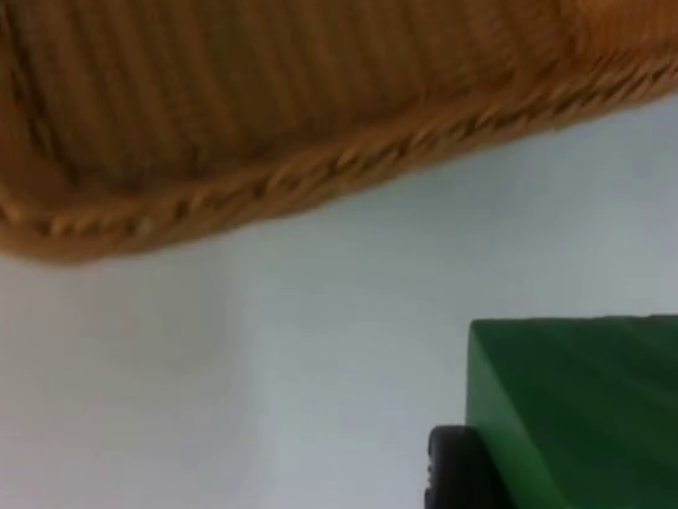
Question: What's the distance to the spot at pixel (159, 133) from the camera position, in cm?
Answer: 27 cm

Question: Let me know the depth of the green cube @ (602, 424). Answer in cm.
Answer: 9 cm

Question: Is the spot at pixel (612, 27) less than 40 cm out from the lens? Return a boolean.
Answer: True

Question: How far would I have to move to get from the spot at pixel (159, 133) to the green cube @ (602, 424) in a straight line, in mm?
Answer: 217 mm

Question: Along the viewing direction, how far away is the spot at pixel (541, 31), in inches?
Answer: 13 in

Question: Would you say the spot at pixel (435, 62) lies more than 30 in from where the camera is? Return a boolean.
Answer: False

